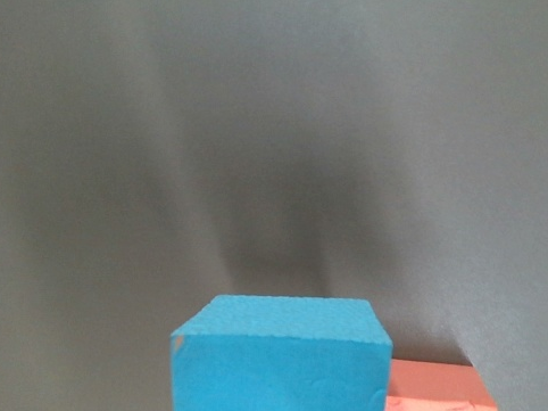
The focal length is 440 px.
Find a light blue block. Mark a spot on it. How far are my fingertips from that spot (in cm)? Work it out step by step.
Where the fingertips would meet: at (285, 410), depth ~ 16.4 cm
Light blue block: at (280, 378), depth ~ 11.2 cm
Ahead = object depth - fingertip depth = 11.2 - 16.4 = -5.2 cm
Right of the fingertips ~ 0.2 cm
Down from the fingertips ~ -2.7 cm
Straight-line distance = sqrt(ahead**2 + right**2 + down**2) = sqrt((-5.2)**2 + 0.2**2 + (-2.7)**2) = 5.9 cm
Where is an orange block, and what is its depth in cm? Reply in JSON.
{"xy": [441, 404], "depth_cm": 21.8}
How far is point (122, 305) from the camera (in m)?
0.309
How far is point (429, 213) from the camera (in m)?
0.273
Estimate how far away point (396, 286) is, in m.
0.278
